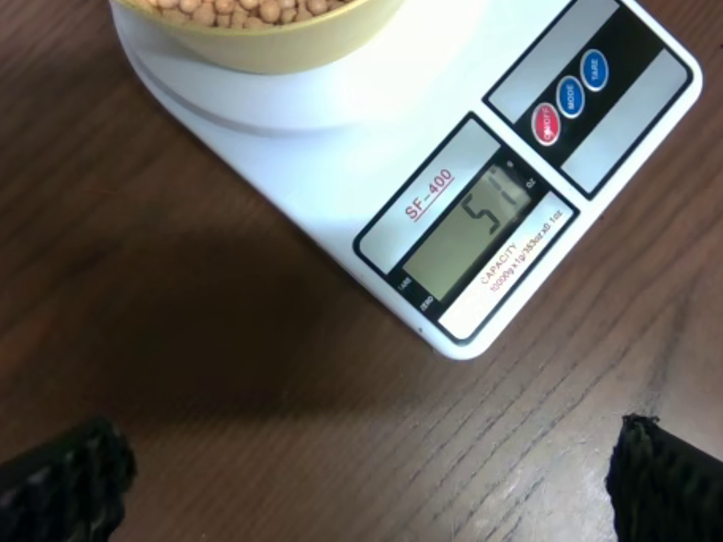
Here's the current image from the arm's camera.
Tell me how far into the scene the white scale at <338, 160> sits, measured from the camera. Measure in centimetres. 18.2
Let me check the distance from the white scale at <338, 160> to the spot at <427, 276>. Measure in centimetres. 5.1
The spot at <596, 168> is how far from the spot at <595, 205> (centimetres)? 1.4
